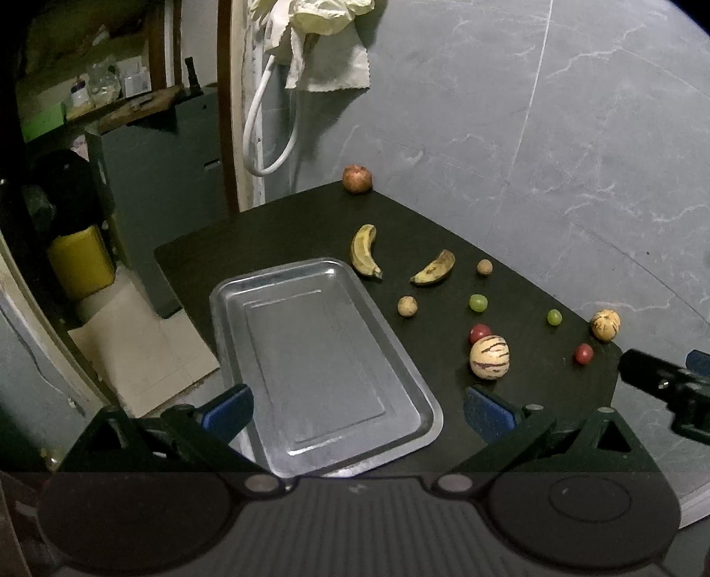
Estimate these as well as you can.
Which piece, left or right, would the yellow can at (80, 261) land in if the picture were sliced top to bottom at a point between the striped melon at (488, 357) and the yellow can at (80, 261)? Answer: left
Using a camera frame where z increases straight out from the lens, is the z value of the striped melon at (488, 357) smaller than that of the yellow can at (80, 261)? Answer: yes
Suppose something hits the striped melon at (488, 357) on the side next to the pomegranate at (356, 179). Does the striped melon at (488, 357) move left or right in the image? Answer: right
